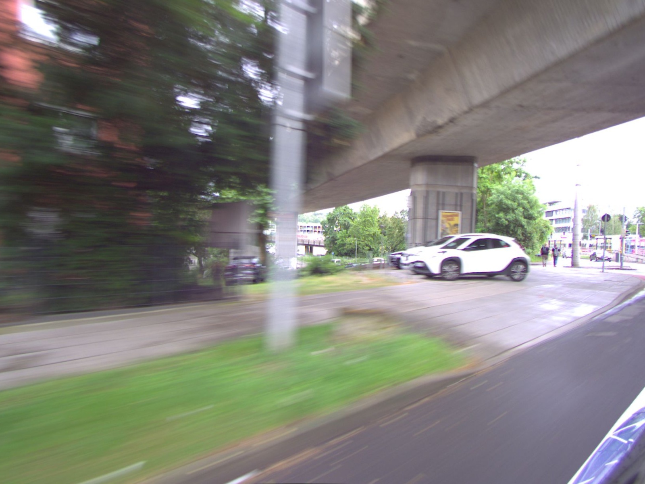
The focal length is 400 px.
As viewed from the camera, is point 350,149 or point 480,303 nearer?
point 350,149

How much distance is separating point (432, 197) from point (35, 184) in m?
21.3

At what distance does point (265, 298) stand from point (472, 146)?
18.0 metres

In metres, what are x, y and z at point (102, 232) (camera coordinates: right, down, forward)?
(-3.56, -0.14, 6.30)

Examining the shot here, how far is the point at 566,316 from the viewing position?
7.96 meters

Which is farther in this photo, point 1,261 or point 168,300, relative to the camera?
point 168,300

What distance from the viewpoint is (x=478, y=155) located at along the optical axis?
2476 cm

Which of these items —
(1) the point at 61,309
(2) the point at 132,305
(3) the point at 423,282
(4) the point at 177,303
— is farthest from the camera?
(3) the point at 423,282

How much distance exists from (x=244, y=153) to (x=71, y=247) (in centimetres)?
306

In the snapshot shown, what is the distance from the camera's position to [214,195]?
24.3 ft

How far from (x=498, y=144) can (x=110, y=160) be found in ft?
68.6

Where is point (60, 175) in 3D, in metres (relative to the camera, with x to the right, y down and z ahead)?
(-4.31, -1.05, 6.35)

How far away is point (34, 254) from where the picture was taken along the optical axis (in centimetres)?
605

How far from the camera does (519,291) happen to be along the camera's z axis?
10.7 metres

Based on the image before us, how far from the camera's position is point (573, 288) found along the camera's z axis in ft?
38.0

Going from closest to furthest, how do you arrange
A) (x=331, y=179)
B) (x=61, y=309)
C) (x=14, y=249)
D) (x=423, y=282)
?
(x=14, y=249) < (x=61, y=309) < (x=423, y=282) < (x=331, y=179)

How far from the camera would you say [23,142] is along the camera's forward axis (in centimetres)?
530

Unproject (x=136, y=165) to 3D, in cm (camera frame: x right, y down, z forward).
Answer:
(-331, -132, 694)

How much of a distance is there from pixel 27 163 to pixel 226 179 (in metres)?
3.57

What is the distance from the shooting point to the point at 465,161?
24.4 m

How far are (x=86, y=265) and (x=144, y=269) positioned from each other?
1.18 metres

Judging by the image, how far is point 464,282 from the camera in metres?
12.2
